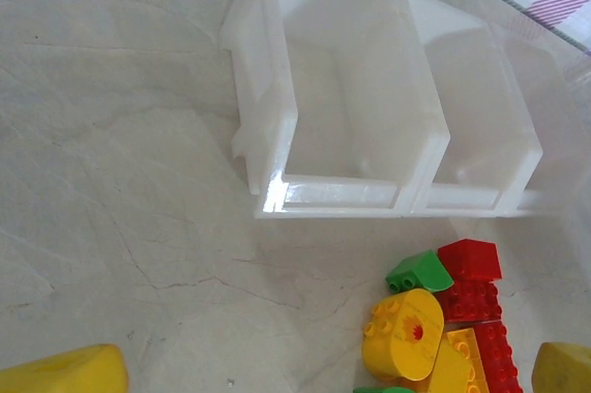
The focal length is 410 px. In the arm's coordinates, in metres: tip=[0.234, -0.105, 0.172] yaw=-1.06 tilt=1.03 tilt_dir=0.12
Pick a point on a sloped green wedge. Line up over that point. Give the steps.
Sloped green wedge: at (419, 271)
Spot straight below the gripper: (166, 391)
Offset right in the picture ~ 0.156 m
Offset up in the picture ~ 0.082 m
Picture right, in the arm's axes = (cos(yaw), sin(yaw)) = (cos(-1.06), sin(-1.06)) = (0.489, -0.872)
Picture up, in the arm's axes = (-sin(yaw), cos(yaw)) = (0.872, 0.489)
Move = offset right * picture right + offset up * picture up = 0.156 * (0.489, -0.872) + 0.082 * (0.872, 0.489) = (0.148, -0.096) m
Goal = tip + move = (0.234, -0.105) + (0.148, -0.096) = (0.382, -0.201) m
Distance to move = sqrt(0.148**2 + (-0.096)**2) = 0.176 m
Lined up before the move (within 0.02 m)? 0.176 >= 0.02, so no
